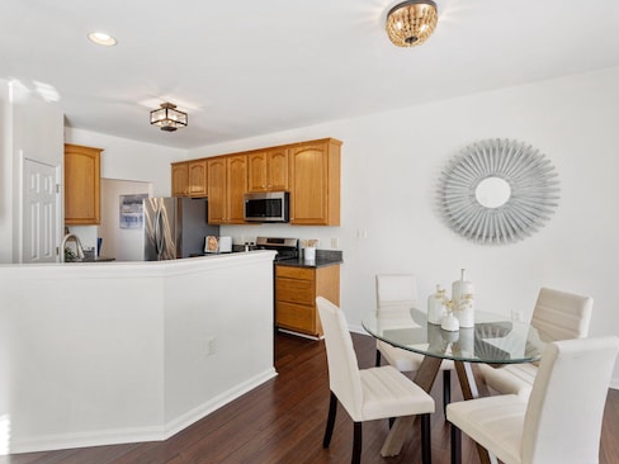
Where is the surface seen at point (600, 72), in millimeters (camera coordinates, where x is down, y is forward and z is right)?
(-1321, 2834, 2403)

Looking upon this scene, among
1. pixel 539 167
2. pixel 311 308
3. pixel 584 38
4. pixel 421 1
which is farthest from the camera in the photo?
pixel 311 308

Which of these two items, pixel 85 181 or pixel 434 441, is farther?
pixel 85 181

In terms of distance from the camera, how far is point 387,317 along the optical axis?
7.94 ft

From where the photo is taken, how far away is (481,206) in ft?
10.9

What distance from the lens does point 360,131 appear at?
13.4 feet

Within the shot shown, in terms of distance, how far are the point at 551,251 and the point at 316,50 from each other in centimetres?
266

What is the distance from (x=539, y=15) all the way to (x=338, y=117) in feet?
7.44

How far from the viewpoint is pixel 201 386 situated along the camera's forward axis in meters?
2.38

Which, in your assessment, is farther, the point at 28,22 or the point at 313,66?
the point at 313,66

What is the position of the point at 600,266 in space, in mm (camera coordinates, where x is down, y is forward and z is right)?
(288, 2897, 2426)

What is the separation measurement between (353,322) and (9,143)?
3.99 m

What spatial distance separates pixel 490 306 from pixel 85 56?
4.11m

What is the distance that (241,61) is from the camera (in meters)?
2.57

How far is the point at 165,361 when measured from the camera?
7.06ft

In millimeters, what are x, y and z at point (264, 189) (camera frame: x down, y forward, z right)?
(-590, 4607, -630)

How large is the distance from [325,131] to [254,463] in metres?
3.59

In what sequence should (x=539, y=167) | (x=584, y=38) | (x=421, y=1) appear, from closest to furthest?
(x=421, y=1) < (x=584, y=38) < (x=539, y=167)

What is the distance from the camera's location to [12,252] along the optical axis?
2.94m

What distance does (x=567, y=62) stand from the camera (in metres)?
2.69

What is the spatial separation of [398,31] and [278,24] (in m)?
0.74

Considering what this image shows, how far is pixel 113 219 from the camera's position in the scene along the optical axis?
6074 millimetres

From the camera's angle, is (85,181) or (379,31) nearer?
(379,31)
